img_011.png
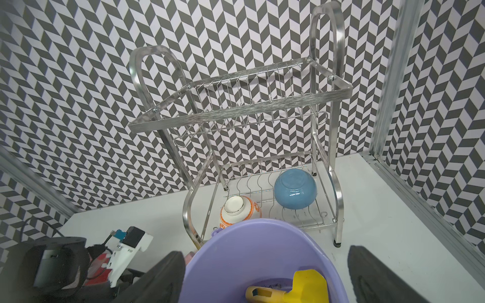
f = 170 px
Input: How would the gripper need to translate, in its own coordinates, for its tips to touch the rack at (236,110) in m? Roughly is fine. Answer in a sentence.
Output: That's 0.02m left, 0.04m up and 0.14m forward.
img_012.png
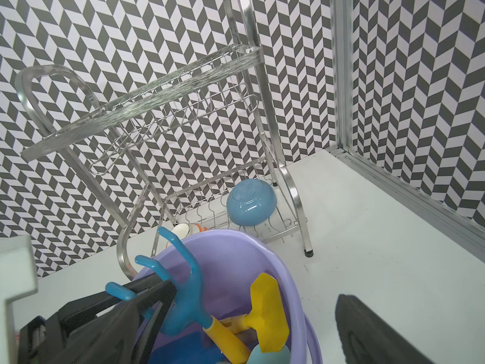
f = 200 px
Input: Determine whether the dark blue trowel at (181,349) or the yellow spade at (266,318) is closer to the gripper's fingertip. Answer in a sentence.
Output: The yellow spade — that one's closer.
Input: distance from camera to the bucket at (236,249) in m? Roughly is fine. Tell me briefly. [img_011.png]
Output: Around 0.27m.
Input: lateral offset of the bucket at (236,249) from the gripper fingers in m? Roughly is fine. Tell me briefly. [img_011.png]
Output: Approximately 0.03m left.
